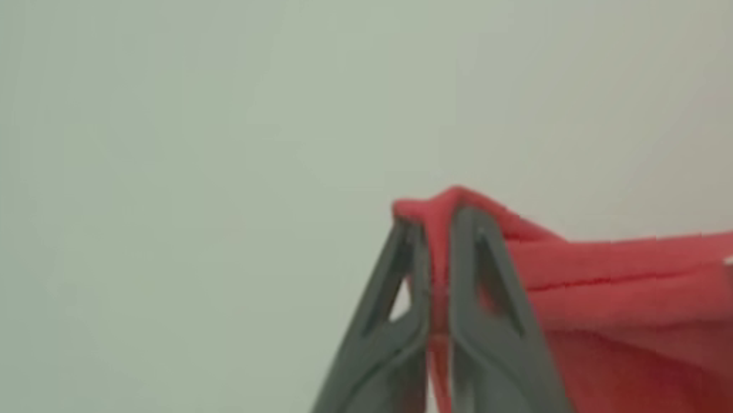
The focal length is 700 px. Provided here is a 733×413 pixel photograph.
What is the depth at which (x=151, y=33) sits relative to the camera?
0.254 m

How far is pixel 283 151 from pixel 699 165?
0.732 ft

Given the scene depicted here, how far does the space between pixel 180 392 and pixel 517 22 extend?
8.55 inches

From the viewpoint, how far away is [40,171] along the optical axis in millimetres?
231

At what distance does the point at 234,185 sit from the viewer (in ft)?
0.776

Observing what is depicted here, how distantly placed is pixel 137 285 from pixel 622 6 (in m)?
0.260

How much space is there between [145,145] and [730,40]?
295 mm

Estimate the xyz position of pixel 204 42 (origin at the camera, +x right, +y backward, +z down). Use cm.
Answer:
(-5.9, -25.9, -6.0)

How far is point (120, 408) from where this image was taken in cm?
23.6

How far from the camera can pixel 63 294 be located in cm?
23.3

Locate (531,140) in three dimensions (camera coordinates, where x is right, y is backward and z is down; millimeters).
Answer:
(76, -312, -30)

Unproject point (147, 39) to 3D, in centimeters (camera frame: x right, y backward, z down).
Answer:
(-7.9, -25.5, -6.0)

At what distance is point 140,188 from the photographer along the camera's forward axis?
0.767ft

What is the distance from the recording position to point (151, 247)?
0.771 ft

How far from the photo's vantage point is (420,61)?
1.017 ft

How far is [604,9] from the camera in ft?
1.087
